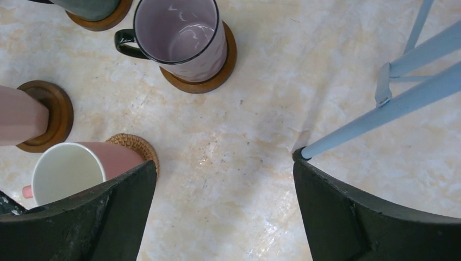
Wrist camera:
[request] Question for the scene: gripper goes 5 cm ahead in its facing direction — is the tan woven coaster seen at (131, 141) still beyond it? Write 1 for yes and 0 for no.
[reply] 1
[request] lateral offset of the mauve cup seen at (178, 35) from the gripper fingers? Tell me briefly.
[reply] Estimate: 6.5 cm to the left.
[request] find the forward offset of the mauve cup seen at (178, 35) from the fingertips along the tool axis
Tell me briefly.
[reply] 22.0 cm ahead.
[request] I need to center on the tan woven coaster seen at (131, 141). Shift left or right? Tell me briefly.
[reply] Should be left.
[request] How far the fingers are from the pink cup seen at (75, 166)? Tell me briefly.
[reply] approx 20.7 cm
